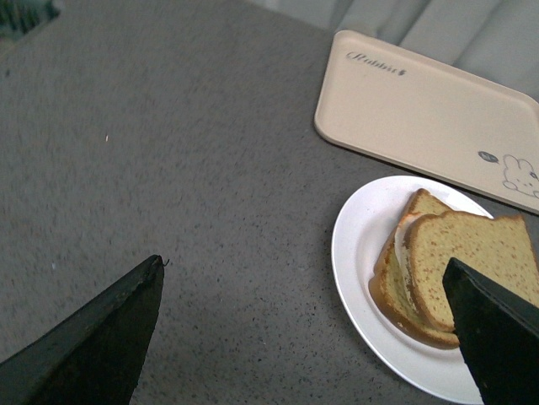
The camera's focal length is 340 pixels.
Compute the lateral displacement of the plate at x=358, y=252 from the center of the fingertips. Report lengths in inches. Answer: right: 3.1 inches
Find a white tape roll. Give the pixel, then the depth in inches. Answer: not in frame
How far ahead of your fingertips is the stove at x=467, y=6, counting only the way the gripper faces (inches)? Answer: can't see any stove
